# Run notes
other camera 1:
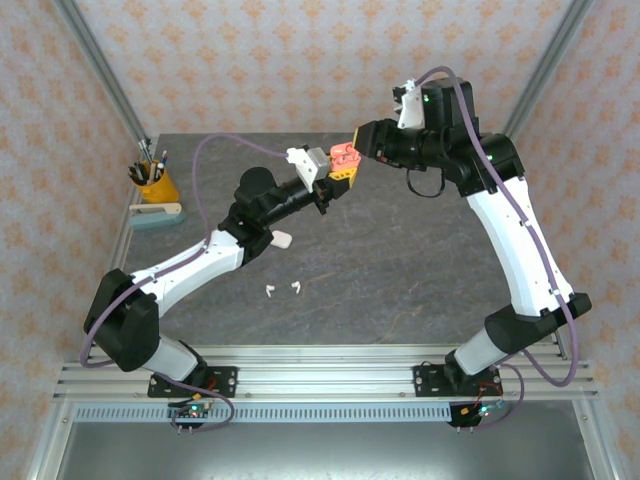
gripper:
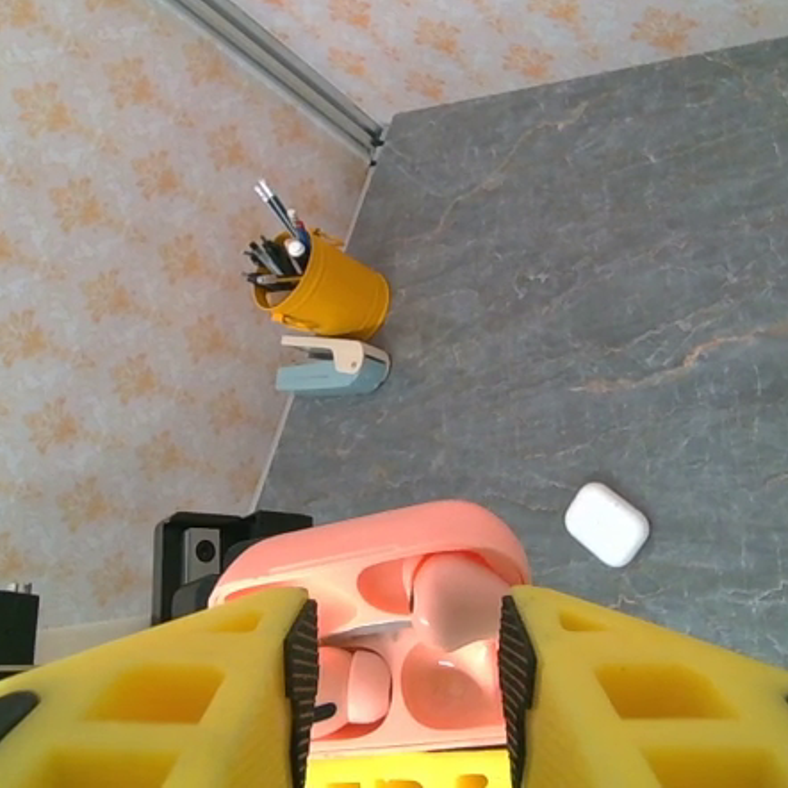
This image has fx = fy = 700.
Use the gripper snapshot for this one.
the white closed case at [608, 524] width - 58 mm.
